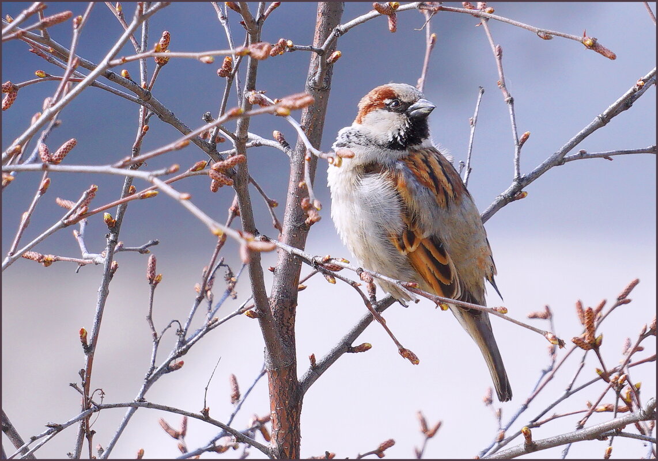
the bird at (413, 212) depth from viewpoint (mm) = 396
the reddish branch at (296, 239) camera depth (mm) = 345
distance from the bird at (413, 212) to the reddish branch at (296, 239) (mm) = 71
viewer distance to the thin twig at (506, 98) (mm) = 366
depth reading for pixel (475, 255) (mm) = 404
